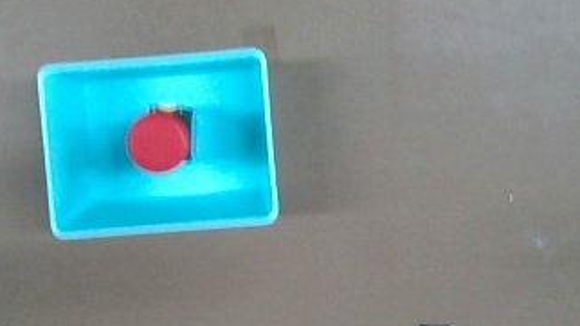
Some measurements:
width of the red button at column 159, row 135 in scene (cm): 3.8
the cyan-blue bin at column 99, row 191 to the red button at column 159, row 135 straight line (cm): 10.8
